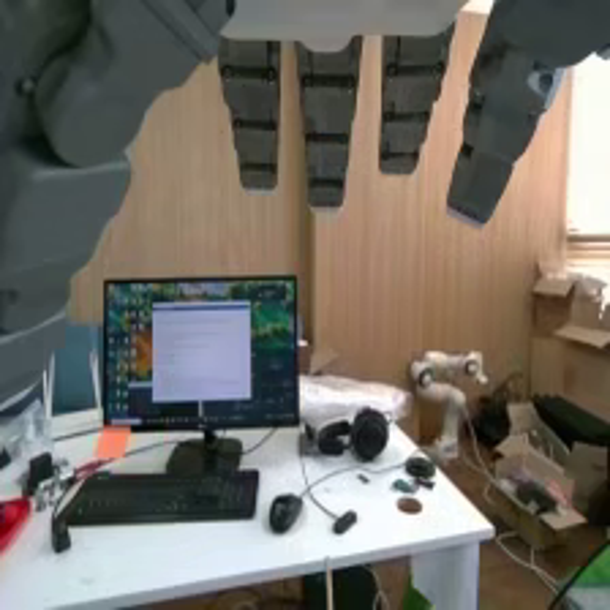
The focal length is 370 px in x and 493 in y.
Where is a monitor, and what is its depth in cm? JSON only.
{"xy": [202, 358], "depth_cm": 103.4}
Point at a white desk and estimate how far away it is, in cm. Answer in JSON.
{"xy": [382, 546], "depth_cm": 76.5}
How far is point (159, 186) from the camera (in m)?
2.561
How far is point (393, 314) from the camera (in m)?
2.790
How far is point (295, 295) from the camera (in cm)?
106.0
